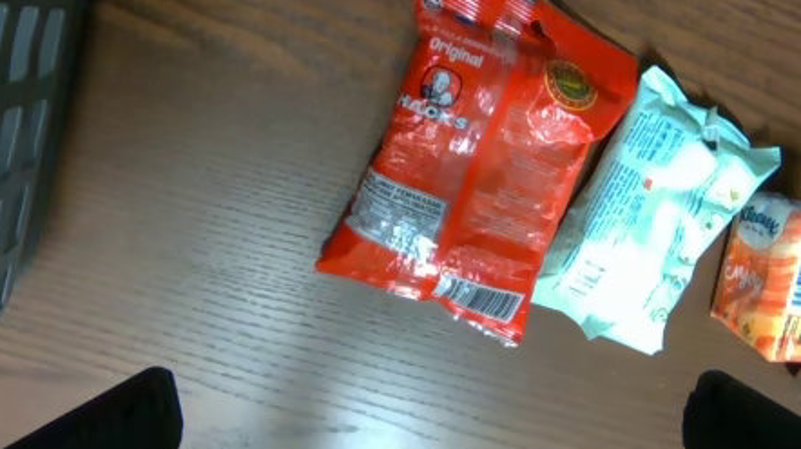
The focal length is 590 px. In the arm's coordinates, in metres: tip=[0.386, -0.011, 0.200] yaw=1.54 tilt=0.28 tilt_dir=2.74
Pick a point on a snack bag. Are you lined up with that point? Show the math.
Snack bag: at (477, 178)
Going straight down, the gripper lands at: (385, 194)
Gap right in the picture ≈ 0.042 m
Gap up in the picture ≈ 0.007 m
Picture right, in the arm's axes = (cos(yaw), sin(yaw)) = (cos(1.54), sin(1.54)) = (0.031, 1.000)
Picture up, in the arm's axes = (-sin(yaw), cos(yaw)) = (-1.000, 0.031)
Move = gap right * picture right + gap up * picture up = 0.042 * (0.031, 1.000) + 0.007 * (-1.000, 0.031) = (-0.006, 0.042) m
New position = tip + move = (0.386, -0.011) + (-0.006, 0.042) = (0.380, 0.031) m
Length of the move = sqrt((-0.006)^2 + 0.042^2) = 0.042 m
Lined up (within 0.02 m)? 0.042 >= 0.02, so no
